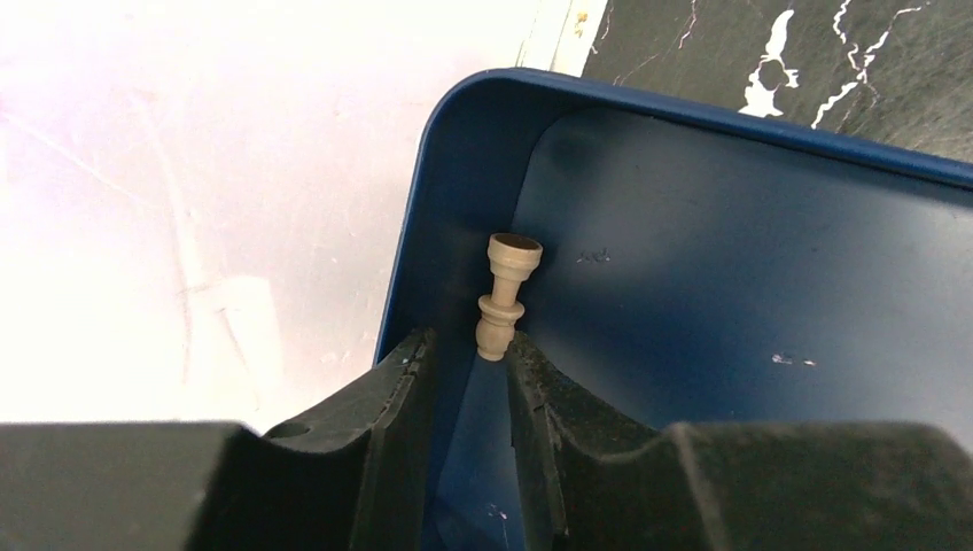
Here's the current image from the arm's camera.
Report fingertip-to-dark blue tray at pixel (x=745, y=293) range. A rough figure will do. Tell me briefly.
Answer:
Approximately 0.08 meters.
